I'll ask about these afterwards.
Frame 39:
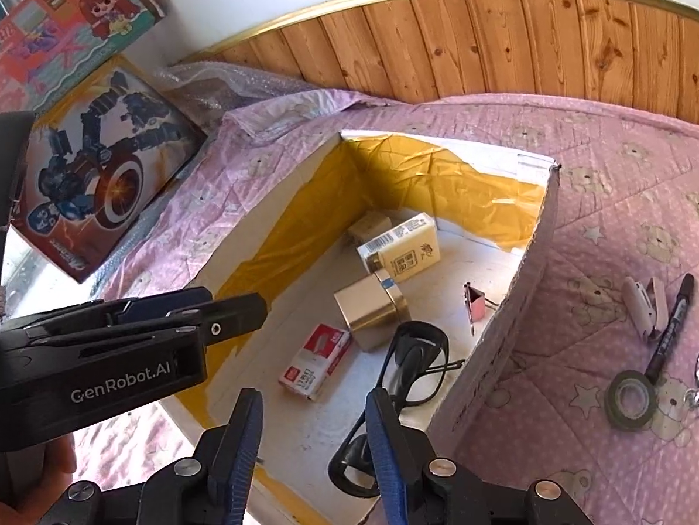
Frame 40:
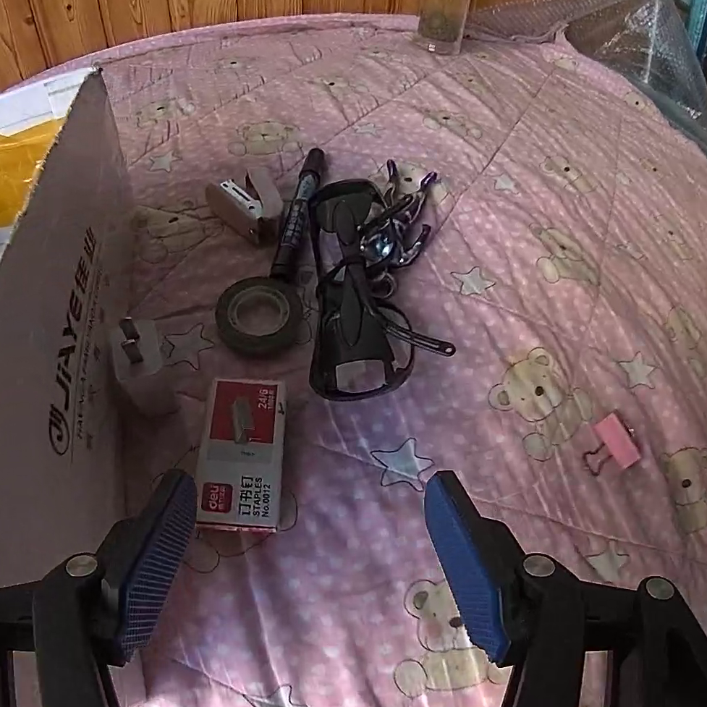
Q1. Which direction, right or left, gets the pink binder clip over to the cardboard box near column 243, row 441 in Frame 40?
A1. Left

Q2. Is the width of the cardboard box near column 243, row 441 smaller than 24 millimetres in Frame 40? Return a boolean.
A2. False

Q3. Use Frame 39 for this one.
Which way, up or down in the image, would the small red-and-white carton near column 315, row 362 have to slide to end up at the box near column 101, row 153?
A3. Up

